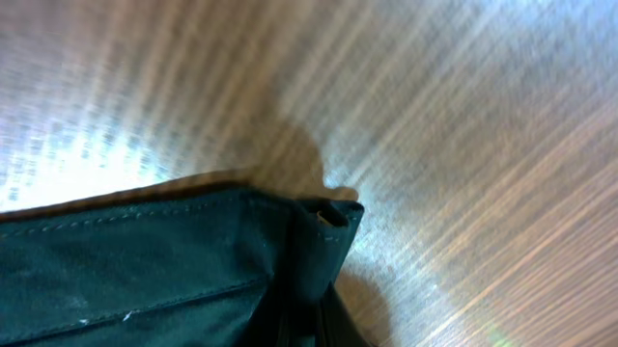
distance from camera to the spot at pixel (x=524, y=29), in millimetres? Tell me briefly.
69 millimetres, roughly.
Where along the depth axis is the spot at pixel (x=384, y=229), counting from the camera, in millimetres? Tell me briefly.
About 97 millimetres.
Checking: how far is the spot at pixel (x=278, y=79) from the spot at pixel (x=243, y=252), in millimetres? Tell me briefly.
approx 47 millimetres
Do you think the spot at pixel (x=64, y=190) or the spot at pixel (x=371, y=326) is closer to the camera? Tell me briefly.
Closer: the spot at pixel (x=64, y=190)
